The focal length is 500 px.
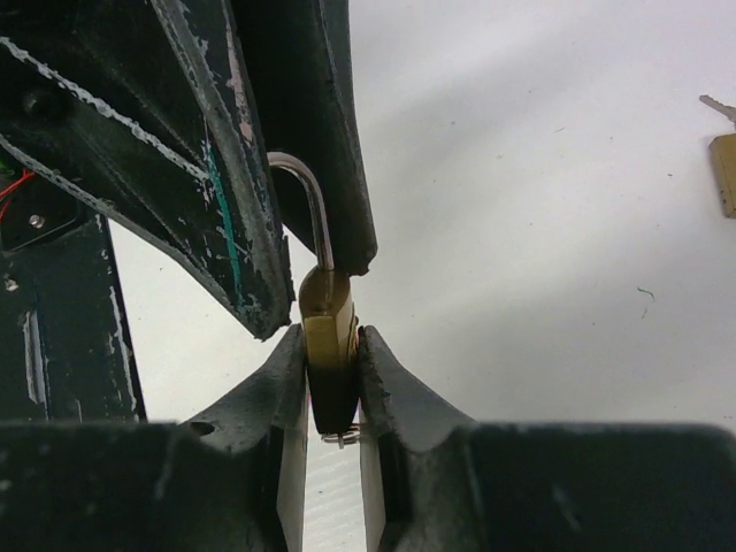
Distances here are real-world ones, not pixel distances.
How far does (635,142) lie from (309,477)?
29.1cm

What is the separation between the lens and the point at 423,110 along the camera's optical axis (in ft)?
1.204

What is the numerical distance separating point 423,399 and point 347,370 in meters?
0.039

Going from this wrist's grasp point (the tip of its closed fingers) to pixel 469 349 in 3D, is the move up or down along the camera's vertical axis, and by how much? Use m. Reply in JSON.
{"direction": "down", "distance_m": 0.025}

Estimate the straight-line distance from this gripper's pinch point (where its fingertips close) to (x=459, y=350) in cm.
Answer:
16.1

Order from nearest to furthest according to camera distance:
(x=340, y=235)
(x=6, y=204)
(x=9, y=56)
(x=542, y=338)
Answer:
1. (x=9, y=56)
2. (x=340, y=235)
3. (x=542, y=338)
4. (x=6, y=204)

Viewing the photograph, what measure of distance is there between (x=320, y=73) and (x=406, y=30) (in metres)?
0.332

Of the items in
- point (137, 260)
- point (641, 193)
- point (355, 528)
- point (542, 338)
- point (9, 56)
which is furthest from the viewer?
point (137, 260)

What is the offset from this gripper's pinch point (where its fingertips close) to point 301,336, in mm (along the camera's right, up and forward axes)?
(-7, 2, -22)

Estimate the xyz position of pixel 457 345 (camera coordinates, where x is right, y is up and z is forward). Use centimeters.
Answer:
(5.2, -4.1, 29.6)

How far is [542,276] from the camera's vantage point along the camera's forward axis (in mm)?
304

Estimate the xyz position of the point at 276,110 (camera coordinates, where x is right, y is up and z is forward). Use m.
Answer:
(-0.021, 0.037, 0.110)

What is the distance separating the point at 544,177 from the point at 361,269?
0.235m

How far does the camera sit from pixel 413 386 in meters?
0.097

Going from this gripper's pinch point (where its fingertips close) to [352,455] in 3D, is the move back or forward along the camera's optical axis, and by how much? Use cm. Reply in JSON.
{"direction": "forward", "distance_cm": 13.2}

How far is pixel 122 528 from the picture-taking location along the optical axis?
0.096 feet

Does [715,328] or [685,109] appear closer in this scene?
[715,328]

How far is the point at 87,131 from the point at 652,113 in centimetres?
34.6

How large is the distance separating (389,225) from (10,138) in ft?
0.816

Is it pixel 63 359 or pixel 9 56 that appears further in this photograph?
pixel 63 359

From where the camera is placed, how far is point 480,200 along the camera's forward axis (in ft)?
1.086

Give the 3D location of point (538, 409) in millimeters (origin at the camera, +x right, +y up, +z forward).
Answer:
(93, -73, 276)

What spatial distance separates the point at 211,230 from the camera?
105 millimetres

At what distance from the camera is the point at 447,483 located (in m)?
0.039

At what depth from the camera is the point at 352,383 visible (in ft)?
0.417

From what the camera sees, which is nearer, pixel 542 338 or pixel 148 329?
pixel 542 338

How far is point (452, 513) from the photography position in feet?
0.128
